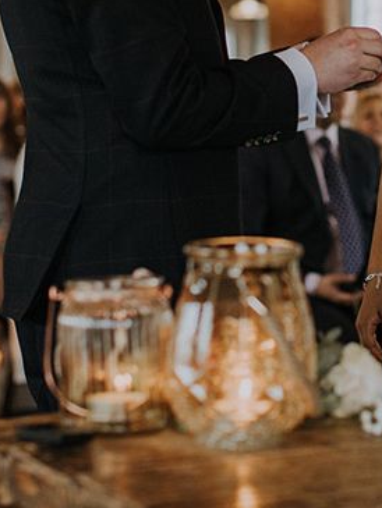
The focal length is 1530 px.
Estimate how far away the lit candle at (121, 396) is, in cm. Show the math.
Opposite edges: (85, 398), (149, 398)
True size ≈ 7.0 cm
Size in pixels = 149 − 85 = 64 px
Depth = focal length × true size ÷ size in pixels = 1530 × 7.0 ÷ 64 = 167.3 cm
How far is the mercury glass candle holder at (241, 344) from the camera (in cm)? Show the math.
Opposite edges: (241, 236), (241, 449)
True size ≈ 23.1 cm
Size in pixels = 449 − 236 = 213 px
Depth = focal length × true size ÷ size in pixels = 1530 × 23.1 ÷ 213 = 165.9 cm
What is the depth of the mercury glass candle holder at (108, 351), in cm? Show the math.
Opposite edges: (108, 278), (107, 431)
True size ≈ 17.1 cm
Size in pixels = √((108 − 107)² + (431 − 278)²) = 153 px
Depth = focal length × true size ÷ size in pixels = 1530 × 17.1 ÷ 153 = 171.0 cm
